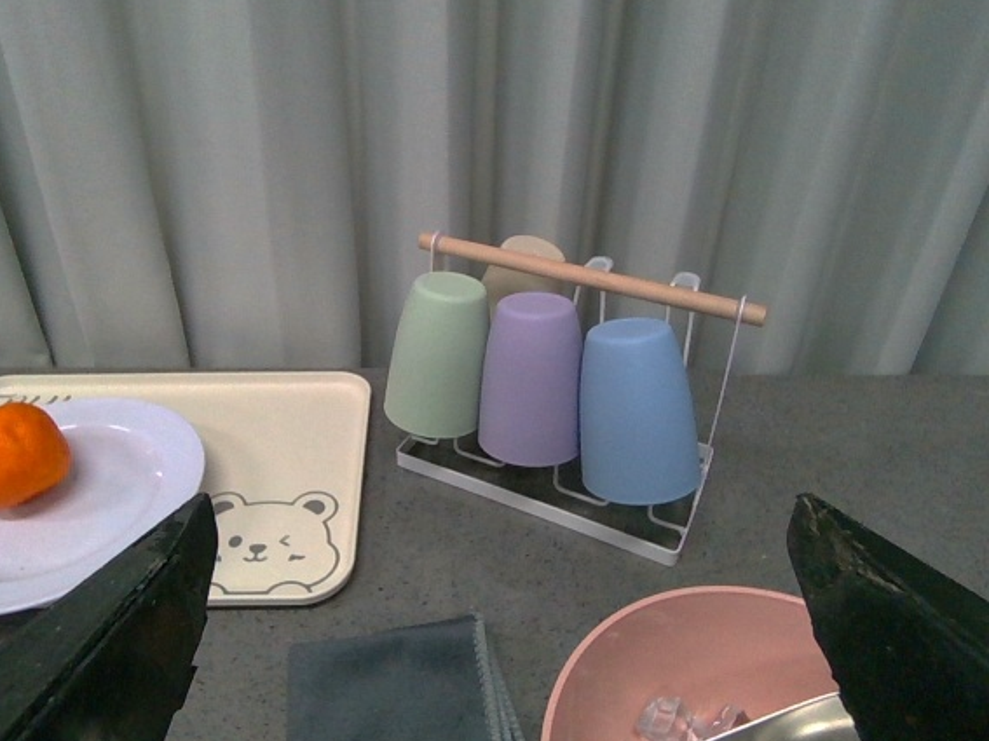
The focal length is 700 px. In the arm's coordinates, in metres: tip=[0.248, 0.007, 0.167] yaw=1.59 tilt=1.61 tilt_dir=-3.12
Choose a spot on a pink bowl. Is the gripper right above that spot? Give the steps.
Pink bowl: at (712, 644)
Spot straight below the gripper: below the picture
Error right in the picture ≈ 0.127 m
Error up in the picture ≈ 0.162 m
Picture right, in the arm's axes = (cos(yaw), sin(yaw)) = (cos(1.59), sin(1.59)) = (-0.019, 1.000)
Picture up, in the arm's axes = (-sin(yaw), cos(yaw)) = (-1.000, -0.019)
Move = error right × picture right + error up × picture up = 0.127 × (-0.019, 1.000) + 0.162 × (-1.000, -0.019) = (-0.164, 0.124) m
New position = tip + move = (0.248, 0.007) + (-0.164, 0.124) = (0.084, 0.131) m
Distance to move = √((-0.164)² + 0.124²) = 0.206 m
Lined up (within 0.02 m)? 0.206 ≥ 0.02, so no
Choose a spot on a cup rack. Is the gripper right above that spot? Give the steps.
Cup rack: at (548, 494)
Spot straight below the gripper: below the picture
Error right in the picture ≈ 0.075 m
Error up in the picture ≈ 0.344 m
Picture right, in the arm's axes = (cos(yaw), sin(yaw)) = (cos(1.59), sin(1.59)) = (-0.019, 1.000)
Picture up, in the arm's axes = (-sin(yaw), cos(yaw)) = (-1.000, -0.019)
Move = error right × picture right + error up × picture up = 0.075 × (-0.019, 1.000) + 0.344 × (-1.000, -0.019) = (-0.345, 0.068) m
New position = tip + move = (0.248, 0.007) + (-0.345, 0.068) = (-0.097, 0.075) m
Distance to move = √((-0.345)² + 0.068²) = 0.352 m
Lined up (within 0.02 m)? 0.352 ≥ 0.02, so no
